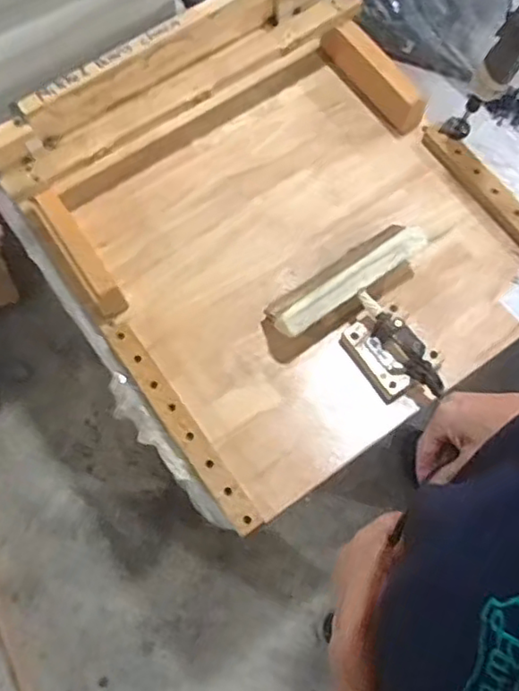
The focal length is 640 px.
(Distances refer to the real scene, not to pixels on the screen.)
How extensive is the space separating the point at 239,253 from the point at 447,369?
12.12 inches

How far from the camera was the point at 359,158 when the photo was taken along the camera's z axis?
2.910ft

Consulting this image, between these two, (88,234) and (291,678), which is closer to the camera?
(88,234)

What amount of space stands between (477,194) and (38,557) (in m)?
1.19

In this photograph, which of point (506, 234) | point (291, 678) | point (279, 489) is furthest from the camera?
point (291, 678)

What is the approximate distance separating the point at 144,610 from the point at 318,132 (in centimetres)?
107.0

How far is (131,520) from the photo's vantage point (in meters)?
1.47

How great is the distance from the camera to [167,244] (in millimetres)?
855

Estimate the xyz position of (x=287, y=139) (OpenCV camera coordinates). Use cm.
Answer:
(3.9, -28.4, 88.7)

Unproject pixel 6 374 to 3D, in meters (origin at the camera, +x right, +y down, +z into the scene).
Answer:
(-0.615, 0.070, 1.585)

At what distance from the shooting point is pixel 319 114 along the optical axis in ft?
2.96

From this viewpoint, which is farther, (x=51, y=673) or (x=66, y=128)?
(x=51, y=673)

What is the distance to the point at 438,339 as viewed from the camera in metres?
0.81

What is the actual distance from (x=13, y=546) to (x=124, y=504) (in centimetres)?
25.3

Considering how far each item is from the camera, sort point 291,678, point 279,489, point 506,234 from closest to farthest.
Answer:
point 279,489 < point 506,234 < point 291,678

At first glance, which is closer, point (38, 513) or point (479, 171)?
point (479, 171)

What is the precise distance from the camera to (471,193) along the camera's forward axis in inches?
33.57

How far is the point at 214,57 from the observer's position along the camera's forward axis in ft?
3.01

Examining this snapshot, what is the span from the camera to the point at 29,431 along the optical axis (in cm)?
149.4

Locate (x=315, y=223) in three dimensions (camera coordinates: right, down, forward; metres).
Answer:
(0.076, -0.165, 0.867)

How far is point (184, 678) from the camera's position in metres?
1.36

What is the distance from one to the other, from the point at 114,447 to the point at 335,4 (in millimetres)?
1074

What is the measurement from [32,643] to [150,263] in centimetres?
98.8
